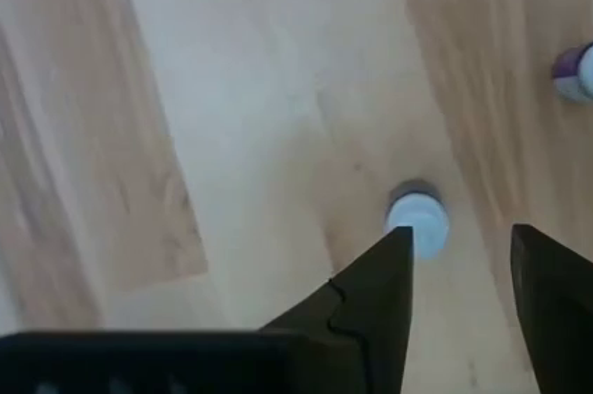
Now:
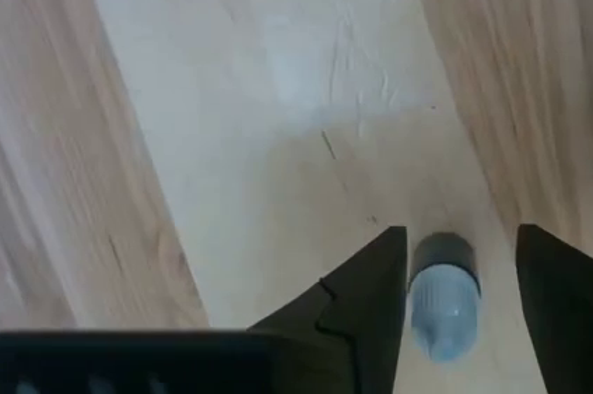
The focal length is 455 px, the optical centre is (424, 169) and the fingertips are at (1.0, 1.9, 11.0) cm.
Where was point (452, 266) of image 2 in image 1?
[423, 194]
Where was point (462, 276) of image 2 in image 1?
[434, 200]
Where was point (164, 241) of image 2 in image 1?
[170, 185]
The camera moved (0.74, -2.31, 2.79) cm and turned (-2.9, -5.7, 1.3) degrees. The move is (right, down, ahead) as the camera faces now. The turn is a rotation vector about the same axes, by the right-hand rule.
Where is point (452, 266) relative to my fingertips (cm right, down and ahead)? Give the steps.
Match in image 1: (423, 194)
Lens distortion: small
Corrected for the turn = (423, 194) rotated by (2.9, 5.7, -1.3) degrees = (469, 170)
Shift in y = 170 - 266 = -96 px
Pixels from centre = 170 - 169 = 1 px
Depth = (focal length × move down - pixels from centre × move ahead) / shift = (455 × (-2.31) - 1 × 2.79) / (-96) = (-1051.05 - 2.79) / (-96) = -1053.84 / (-96) = 11.0 cm
Right of the camera = (x - centre x) × depth / focal length = (452 - 424) × 11.0 / 455 = 0.7 cm
Down from the camera = (y - centre y) × depth / focal length = (266 - 169) × 11.0 / 455 = 2.3 cm
From the fingertips = (right, down, depth) - fingertips = (0.7, 2.3, 11.0) - (1.0, 1.9, 11.0) = (-0.3, 0.4, 0.0) cm
Between the fingers? yes
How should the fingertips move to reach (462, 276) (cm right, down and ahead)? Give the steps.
Match in image 1: (434, 200)
Lens distortion: small
Corrected for the turn = (434, 200) rotated by (2.9, 5.7, -1.3) degrees = (480, 176)
Shift in y = 176 - 276 = -100 px
Pixels from centre = 176 - 169 = 7 px
Depth = (focal length × move down - pixels from centre × move ahead) / shift = (455 × (-2.31) - 7 × 2.79) / (-100) = (-1051.05 - 19.53) / (-100) = -1070.58 / (-100) = 10.7 cm
Right of the camera = (x - centre x) × depth / focal length = (462 - 424) × 10.7 / 455 = 0.9 cm
Down from the camera = (y - centre y) × depth / focal length = (276 - 169) × 10.7 / 455 = 2.5 cm
From the fingertips = (right, down, depth) - fingertips = (0.9, 2.5, 10.7) - (1.0, 1.9, 11.0) = (-0.1, 0.6, -0.3) cm
Between the fingers? yes
